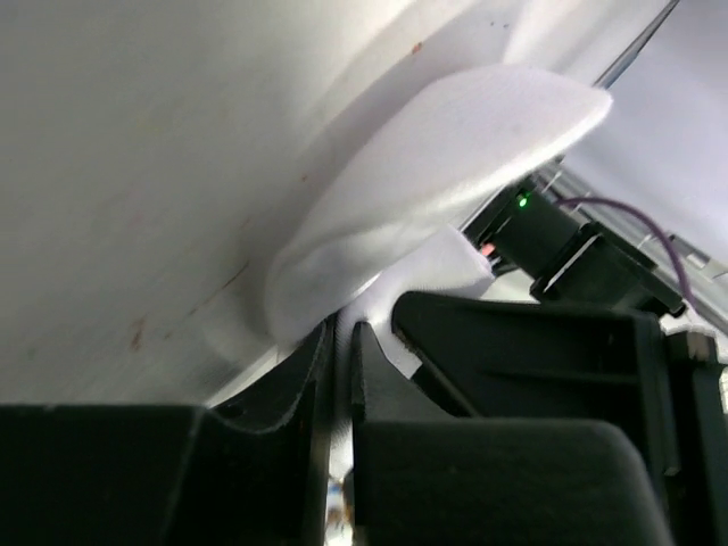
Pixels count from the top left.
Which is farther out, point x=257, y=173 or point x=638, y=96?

Point x=638, y=96

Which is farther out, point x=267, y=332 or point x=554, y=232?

Point x=554, y=232

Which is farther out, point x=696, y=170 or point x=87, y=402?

Point x=696, y=170

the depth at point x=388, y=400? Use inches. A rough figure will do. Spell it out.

Three inches

